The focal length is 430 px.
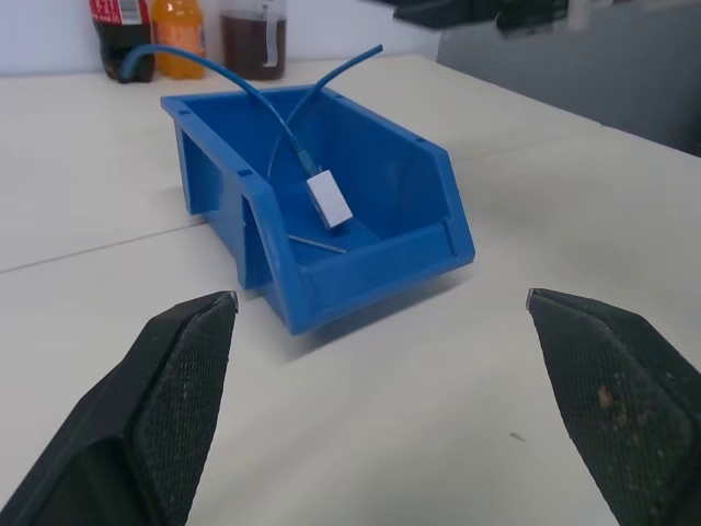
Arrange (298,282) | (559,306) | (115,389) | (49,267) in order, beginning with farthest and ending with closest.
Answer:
(49,267), (298,282), (559,306), (115,389)

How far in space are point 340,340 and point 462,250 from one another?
0.082 meters

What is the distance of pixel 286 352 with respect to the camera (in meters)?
0.213

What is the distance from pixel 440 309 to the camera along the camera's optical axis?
248 mm

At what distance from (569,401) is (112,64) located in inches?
23.82

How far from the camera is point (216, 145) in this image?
218 mm

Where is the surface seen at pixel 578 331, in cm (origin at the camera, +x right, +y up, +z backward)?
(4.3, -1.3, -8.2)

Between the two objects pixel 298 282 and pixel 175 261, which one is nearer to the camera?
pixel 298 282

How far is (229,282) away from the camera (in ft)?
0.820

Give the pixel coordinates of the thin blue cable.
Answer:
(225, 73)

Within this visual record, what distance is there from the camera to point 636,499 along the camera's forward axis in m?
0.065

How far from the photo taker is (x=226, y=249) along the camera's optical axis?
27.5cm

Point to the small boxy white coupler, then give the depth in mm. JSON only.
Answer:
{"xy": [330, 202], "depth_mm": 278}

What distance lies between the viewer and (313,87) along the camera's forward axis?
30.0cm

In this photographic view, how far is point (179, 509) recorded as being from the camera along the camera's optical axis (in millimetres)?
67

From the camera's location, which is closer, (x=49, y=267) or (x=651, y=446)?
(x=651, y=446)

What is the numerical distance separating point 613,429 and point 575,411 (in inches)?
0.47

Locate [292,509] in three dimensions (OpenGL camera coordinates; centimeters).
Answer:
(-2.0, -8.7, -15.2)

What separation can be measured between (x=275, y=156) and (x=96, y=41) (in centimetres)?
39.6
